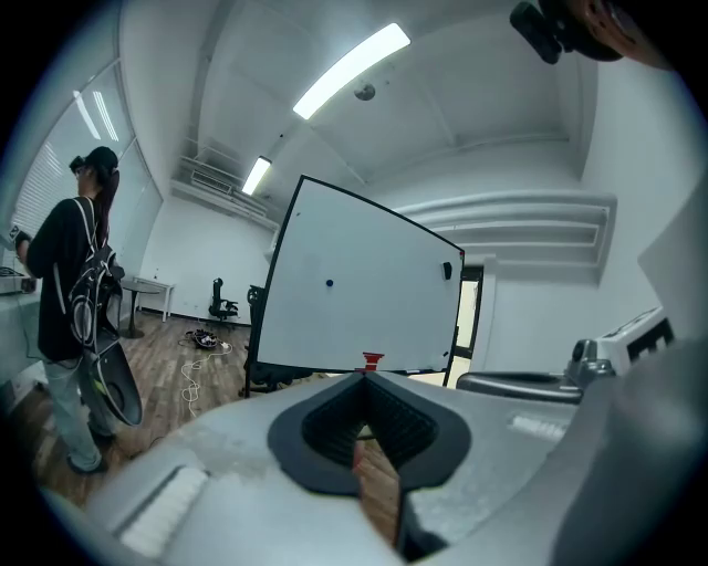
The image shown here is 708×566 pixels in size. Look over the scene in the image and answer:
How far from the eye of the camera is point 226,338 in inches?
101.76

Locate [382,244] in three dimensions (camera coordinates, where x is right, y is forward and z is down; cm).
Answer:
(12.5, 85.9, -21.6)

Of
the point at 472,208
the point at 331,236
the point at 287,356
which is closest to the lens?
the point at 287,356

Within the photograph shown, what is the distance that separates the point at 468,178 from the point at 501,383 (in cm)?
204.4

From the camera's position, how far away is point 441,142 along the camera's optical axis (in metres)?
1.516

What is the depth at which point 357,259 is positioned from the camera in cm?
80.2

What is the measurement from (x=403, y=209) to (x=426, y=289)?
75.0cm

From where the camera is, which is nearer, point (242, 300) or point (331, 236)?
point (331, 236)

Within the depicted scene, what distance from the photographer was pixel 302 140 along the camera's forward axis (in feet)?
6.223

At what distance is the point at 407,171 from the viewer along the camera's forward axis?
75.10 inches

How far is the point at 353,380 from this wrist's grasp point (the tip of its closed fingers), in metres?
0.020

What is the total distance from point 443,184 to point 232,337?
13.811ft

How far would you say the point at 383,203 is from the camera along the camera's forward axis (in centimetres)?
207.0

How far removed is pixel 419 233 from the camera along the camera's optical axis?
38.06 inches

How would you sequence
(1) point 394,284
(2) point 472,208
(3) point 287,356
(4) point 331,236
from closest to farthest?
1. (3) point 287,356
2. (4) point 331,236
3. (1) point 394,284
4. (2) point 472,208

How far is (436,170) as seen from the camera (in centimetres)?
163.8

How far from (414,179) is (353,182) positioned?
116.0 centimetres

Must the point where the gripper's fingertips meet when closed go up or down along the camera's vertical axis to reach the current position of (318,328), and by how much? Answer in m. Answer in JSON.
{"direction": "down", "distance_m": 0.137}

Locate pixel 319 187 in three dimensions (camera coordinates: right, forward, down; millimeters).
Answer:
(-191, 736, -482)

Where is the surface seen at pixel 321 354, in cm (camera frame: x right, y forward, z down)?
(-16.7, 71.6, 31.0)

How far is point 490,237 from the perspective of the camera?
48.18 inches

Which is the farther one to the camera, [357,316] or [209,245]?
[209,245]

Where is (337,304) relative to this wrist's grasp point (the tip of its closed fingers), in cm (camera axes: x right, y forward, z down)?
(-10.1, 64.5, 3.2)

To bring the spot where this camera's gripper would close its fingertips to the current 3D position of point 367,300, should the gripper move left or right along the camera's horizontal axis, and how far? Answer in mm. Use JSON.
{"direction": "right", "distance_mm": 38}

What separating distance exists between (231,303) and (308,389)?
13.568 ft

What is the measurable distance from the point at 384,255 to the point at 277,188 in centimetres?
329.2

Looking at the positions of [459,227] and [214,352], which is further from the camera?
[214,352]
